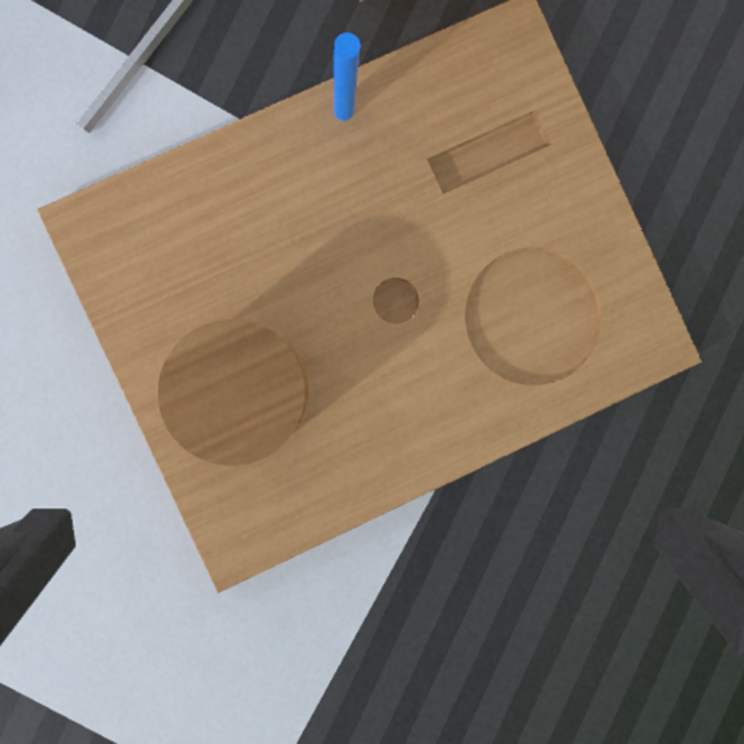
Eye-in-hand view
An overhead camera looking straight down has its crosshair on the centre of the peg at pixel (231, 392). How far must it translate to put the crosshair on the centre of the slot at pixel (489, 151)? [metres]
About 0.12 m.
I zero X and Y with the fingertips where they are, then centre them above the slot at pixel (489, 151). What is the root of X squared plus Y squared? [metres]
About 0.12 m.
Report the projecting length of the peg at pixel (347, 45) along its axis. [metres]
About 0.04 m.
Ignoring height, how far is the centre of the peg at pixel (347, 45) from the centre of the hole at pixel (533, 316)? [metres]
About 0.10 m.
